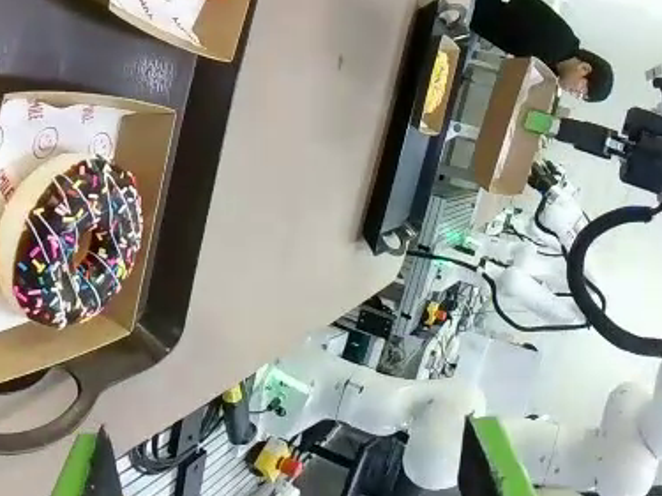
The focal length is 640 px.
<question>Depth estimate for point (560,398), please.</question>
<answer>The camera is 4.189 m from point (560,398).</answer>
<question>Depth estimate for point (43,267), please.</question>
<answer>The camera is 0.286 m from point (43,267).</answer>
<question>Depth estimate for point (595,143), please.</question>
<answer>The camera is 0.657 m from point (595,143).</answer>
<question>Depth estimate for point (235,16), please.</question>
<answer>The camera is 0.386 m from point (235,16).</answer>
<question>Depth estimate for point (126,325), please.</question>
<answer>The camera is 0.382 m from point (126,325).</answer>
<question>Depth estimate for point (481,348), please.</question>
<answer>The camera is 2.864 m from point (481,348).</answer>
<question>How far does the camera sit from point (625,13)?</question>
<answer>The depth is 4.165 m.</answer>
